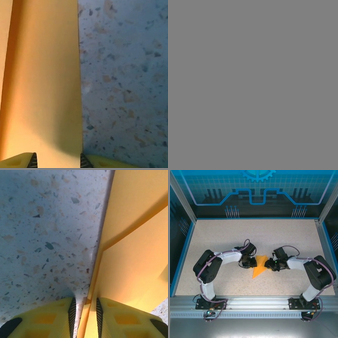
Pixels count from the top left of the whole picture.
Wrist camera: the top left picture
**Question:** Estimate the camera's range to the point at (81, 22). A rough figure will do. Tell me briefly.
**Answer:** The point at (81, 22) sits 0.07 meters from the camera.

**Question:** What's the depth of the point at (72, 148) in this frame? A rough figure will do. Answer in a sentence.
**Answer:** The point at (72, 148) has a depth from the camera of 0.09 meters.

**Question:** Can you measure the paper plane at (31, 64) to the point at (136, 132)? A rough figure will do. Answer in a sentence.
**Answer:** distance from the paper plane at (31, 64) to the point at (136, 132) is roughly 0.05 meters

**Question:** Quick one: depth of the paper plane at (31, 64)? A rough figure will do. Answer in a sentence.
**Answer:** The picture puts the paper plane at (31, 64) at a depth of 0.09 meters.

**Question:** From the camera, how far is the point at (26, 22)? A rough figure will do. Answer in a sentence.
**Answer:** The point at (26, 22) appears at a camera distance of 0.08 meters.

**Question:** From the camera's point of view, is the point at (37, 18) or the point at (4, 79) farther away? Answer in a sentence.
**Answer:** In this photo, of the point at (4, 79) and the point at (37, 18), the more distant one is the point at (4, 79).

**Question:** Distance, the point at (72, 148) to the point at (149, 50)? A rough figure will do. Answer in a sentence.
**Answer:** Taking depth into account, the point at (72, 148) and the point at (149, 50) are 0.06 meters apart.

